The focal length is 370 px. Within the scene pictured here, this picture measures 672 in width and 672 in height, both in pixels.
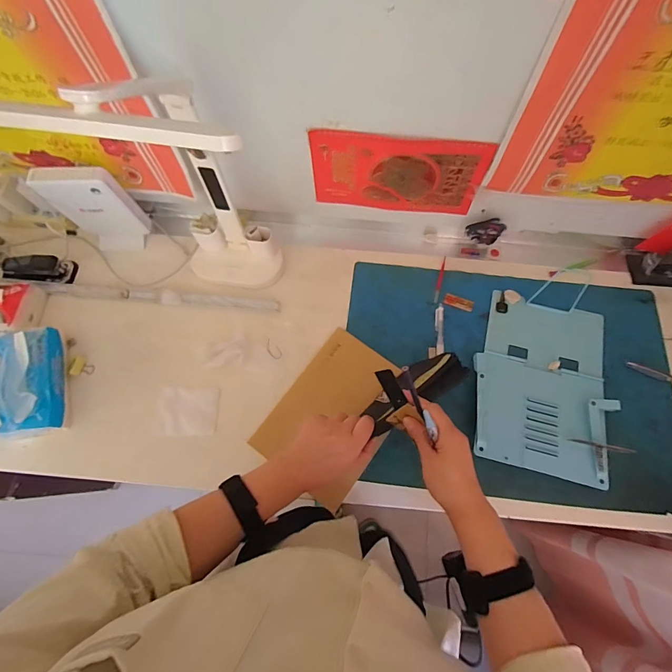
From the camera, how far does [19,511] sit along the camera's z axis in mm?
1399

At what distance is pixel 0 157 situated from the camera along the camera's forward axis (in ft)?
2.125

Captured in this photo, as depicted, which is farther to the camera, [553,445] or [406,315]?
[406,315]

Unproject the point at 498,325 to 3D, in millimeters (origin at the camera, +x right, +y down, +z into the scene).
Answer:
(296, -21, 647)

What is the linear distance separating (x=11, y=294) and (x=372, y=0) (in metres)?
0.698

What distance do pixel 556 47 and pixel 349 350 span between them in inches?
18.75

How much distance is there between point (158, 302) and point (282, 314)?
0.222 meters

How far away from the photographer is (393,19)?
0.394 metres

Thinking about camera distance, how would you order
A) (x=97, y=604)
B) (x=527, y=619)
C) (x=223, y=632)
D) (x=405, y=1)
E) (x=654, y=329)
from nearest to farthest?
(x=223, y=632) < (x=97, y=604) < (x=527, y=619) < (x=405, y=1) < (x=654, y=329)

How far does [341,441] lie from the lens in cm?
45.9

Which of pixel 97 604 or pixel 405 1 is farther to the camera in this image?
pixel 405 1

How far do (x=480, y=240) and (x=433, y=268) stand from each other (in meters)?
0.108

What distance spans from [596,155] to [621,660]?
94.3cm

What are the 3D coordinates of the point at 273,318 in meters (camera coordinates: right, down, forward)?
(-0.108, -0.033, 0.661)

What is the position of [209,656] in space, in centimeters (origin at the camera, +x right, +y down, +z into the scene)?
(-6.9, 17.8, 21.4)

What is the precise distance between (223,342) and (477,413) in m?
0.440

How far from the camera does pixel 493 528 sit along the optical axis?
383mm

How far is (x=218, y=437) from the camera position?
2.006 feet

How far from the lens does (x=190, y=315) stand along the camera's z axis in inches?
26.41

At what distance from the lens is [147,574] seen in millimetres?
345

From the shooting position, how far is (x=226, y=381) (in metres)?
0.630

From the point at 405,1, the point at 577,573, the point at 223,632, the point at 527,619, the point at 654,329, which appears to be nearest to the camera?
the point at 223,632
